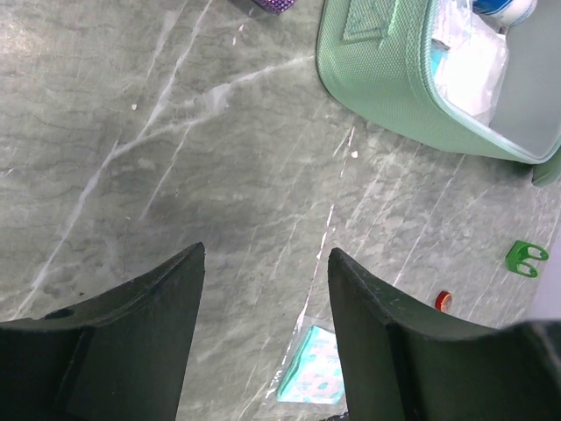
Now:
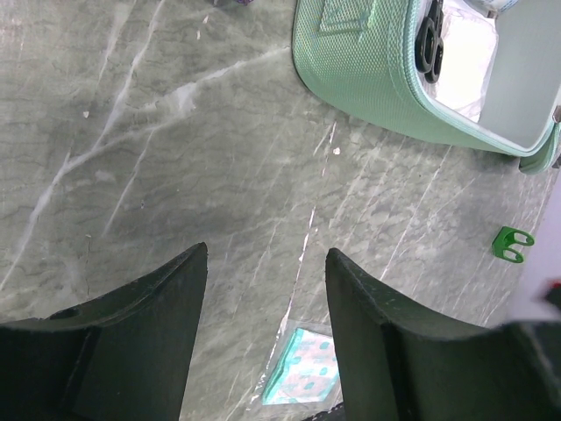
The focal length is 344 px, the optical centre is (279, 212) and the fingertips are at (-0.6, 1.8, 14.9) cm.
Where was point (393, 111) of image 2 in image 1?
[409, 115]
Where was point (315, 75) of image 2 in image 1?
[336, 80]
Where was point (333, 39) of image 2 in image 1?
[355, 46]
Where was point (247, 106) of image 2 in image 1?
[274, 107]
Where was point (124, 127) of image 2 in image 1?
[165, 120]
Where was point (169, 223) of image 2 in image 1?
[199, 212]
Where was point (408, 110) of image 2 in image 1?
[423, 113]
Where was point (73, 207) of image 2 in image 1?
[116, 190]
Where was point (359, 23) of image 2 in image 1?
[380, 31]
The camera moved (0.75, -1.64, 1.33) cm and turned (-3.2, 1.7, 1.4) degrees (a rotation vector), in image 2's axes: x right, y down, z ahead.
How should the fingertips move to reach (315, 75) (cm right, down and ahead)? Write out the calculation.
Same point in image 1: (336, 80)
Lens distortion: small
Without the rotation = (336, 80) rotated by (3.2, -1.7, -1.4) degrees = (323, 57)
Disparity in y = 57 − 75 = -18 px
Pixels from centre = 57 − 212 = -155 px
Depth = (focal length × move down − pixels from centre × move ahead) ÷ disparity = (344 × (-1.64) − (-155) × 1.33) ÷ (-18) = (-564.16 − (-206.15)) ÷ (-18) = -358.01 ÷ (-18) = 19.9 cm
Right of the camera = (x − centre x) × depth ÷ focal length = (315 − 279) × 19.9 ÷ 344 = 2.1 cm
Down from the camera = (y − centre y) × depth ÷ focal length = (75 − 212) × 19.9 ÷ 344 = -7.9 cm
Offset = (right, down, depth) − fingertips = (2.1, -7.9, 19.9) − (-0.6, 1.8, 14.9) = (2.7, -9.7, 5.0) cm
Would closing now pinch that exact spot? no
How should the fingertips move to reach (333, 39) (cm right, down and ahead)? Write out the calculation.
Same point in image 1: (355, 46)
Lens distortion: small
Without the rotation = (355, 46) rotated by (3.2, -1.7, -1.4) degrees = (342, 21)
Disparity in y = 21 − 39 = -18 px
Pixels from centre = 21 − 212 = -191 px
Depth = (focal length × move down − pixels from centre × move ahead) ÷ disparity = (344 × (-1.64) − (-191) × 1.33) ÷ (-18) = (-564.16 − (-254.03)) ÷ (-18) = -310.13 ÷ (-18) = 17.2 cm
Right of the camera ≈ 2.7 cm
Down from the camera ≈ -8.8 cm
Offset = (right, down, depth) − fingertips = (2.7, -8.8, 17.2) − (-0.6, 1.8, 14.9) = (3.3, -10.6, 2.3) cm
Would closing now pinch that exact spot? no
